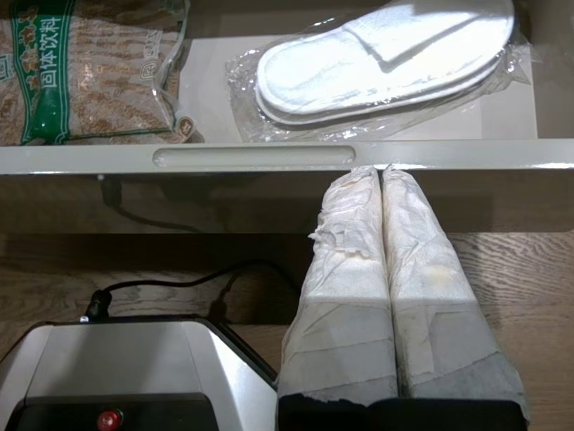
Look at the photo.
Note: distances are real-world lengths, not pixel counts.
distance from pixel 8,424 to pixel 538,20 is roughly 79 centimeters
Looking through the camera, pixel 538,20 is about 43 centimeters away.
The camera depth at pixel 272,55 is 47 centimeters.
